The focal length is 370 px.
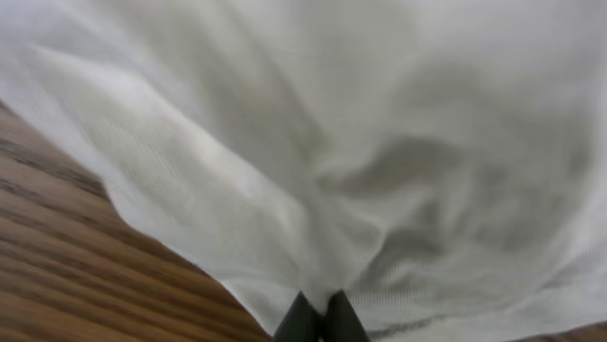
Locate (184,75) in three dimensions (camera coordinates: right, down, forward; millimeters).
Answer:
(-22, -18, 70)

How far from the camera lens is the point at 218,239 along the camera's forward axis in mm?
83

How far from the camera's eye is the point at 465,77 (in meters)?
0.072

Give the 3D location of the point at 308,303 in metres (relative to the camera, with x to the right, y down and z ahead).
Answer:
(0.001, 0.030, 0.083)

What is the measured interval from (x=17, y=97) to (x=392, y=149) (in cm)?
7.2

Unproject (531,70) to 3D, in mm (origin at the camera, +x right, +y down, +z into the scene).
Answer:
(46, -20, 71)

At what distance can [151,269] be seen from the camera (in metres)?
0.089

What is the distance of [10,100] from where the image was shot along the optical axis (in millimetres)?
69

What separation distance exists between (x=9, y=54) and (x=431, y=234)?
91 millimetres

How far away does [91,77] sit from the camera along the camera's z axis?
2.72 inches

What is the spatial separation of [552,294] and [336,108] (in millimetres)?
80

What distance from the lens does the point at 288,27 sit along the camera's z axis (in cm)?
6.8

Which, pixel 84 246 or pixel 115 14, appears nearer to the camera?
pixel 115 14

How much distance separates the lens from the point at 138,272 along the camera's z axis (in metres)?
0.090

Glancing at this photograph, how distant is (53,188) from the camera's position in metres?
0.079

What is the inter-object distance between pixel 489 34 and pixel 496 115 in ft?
0.054

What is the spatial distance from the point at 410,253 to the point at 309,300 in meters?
0.027

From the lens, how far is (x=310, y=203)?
0.081m

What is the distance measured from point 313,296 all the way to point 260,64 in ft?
0.185

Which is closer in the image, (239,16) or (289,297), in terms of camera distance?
(239,16)

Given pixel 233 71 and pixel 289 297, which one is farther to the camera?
pixel 289 297
